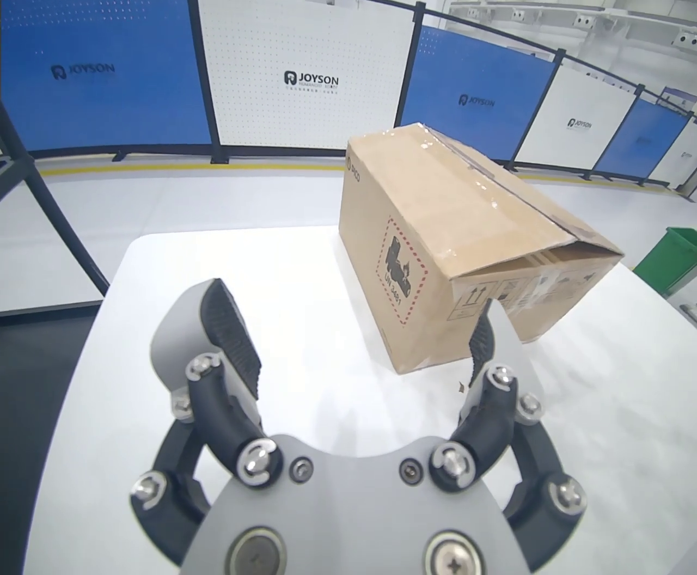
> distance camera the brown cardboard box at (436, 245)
roughly 22 centimetres
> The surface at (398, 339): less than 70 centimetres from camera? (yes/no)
yes
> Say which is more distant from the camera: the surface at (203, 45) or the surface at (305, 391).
the surface at (203, 45)
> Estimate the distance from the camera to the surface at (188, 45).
roughly 154 centimetres
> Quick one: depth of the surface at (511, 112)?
roughly 242 centimetres
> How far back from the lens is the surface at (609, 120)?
roughly 269 centimetres
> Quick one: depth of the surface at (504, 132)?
roughly 255 centimetres
